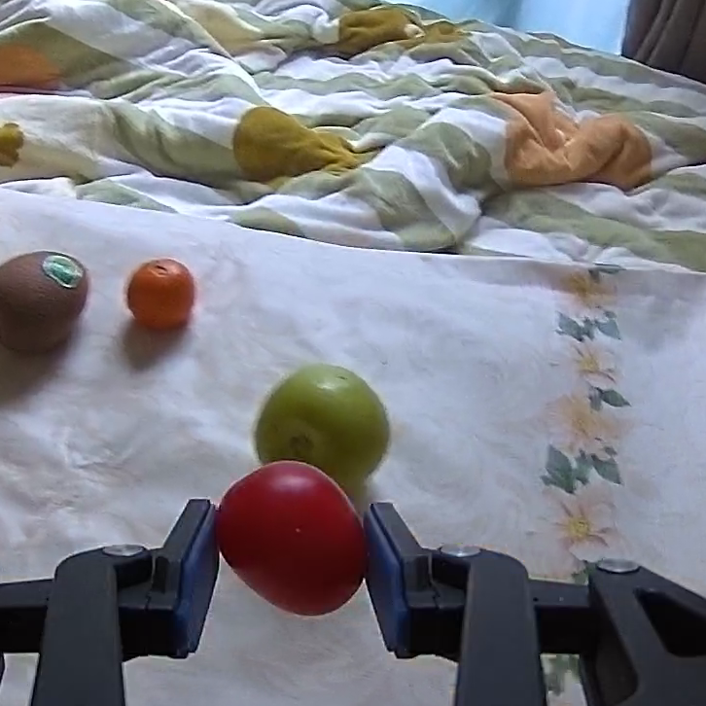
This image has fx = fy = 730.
### Considering true physical size, which is larger: the red tomato-like fruit near (289,532) or the kiwi?
the kiwi

### Toward the red tomato-like fruit near (289,532): must the kiwi shift left or right in the frame?
right

### the spot where the kiwi near (30,304) is: what camera-relative move (left/right, up/down, forward/back) gets the sticker near (62,268) there? Report lengths in cm. A rough figure will do.
1 centimeter to the left; 2 centimeters down; 1 centimeter back

### The red tomato-like fruit near (289,532) stays put while the sticker is moved to it. Is that move closer to the camera or farther from the camera?
closer

